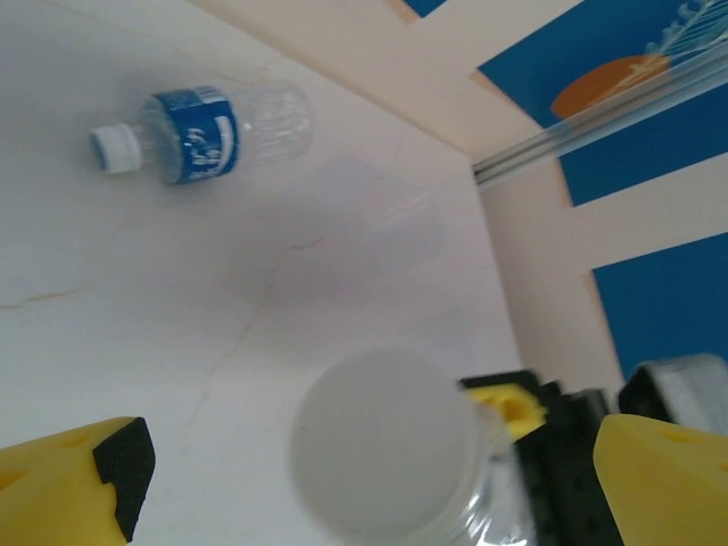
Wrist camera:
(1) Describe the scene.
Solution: A clear plastic bottle with a blue label and white cap lies on a pale surface with faint brownish veins. A blurry, round white object is close to the camera near the bottom, with yellow gripper parts at both lower corners and black equipment at the right. Blue panels are on the pale wall behind, one with an orange shape on it.
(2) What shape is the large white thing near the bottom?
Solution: It looks round, like a disc.
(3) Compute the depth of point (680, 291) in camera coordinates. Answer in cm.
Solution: 65.0 centimeters
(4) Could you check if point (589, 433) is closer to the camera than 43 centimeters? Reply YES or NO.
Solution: YES
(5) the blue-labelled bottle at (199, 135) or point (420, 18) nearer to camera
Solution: The blue-labelled bottle at (199, 135)
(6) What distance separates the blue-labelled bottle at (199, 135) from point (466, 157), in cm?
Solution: 58.7 centimeters
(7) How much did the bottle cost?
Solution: Can't tell from the photo.
